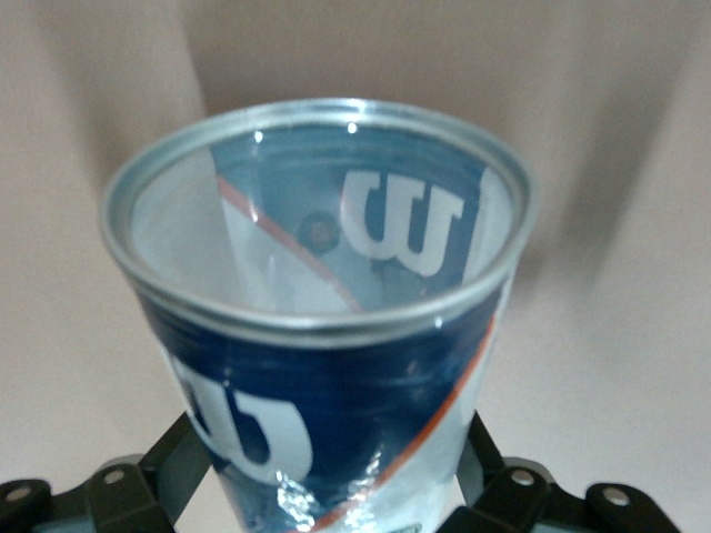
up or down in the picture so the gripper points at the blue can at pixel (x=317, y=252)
up

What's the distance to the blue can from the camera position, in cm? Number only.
13.2

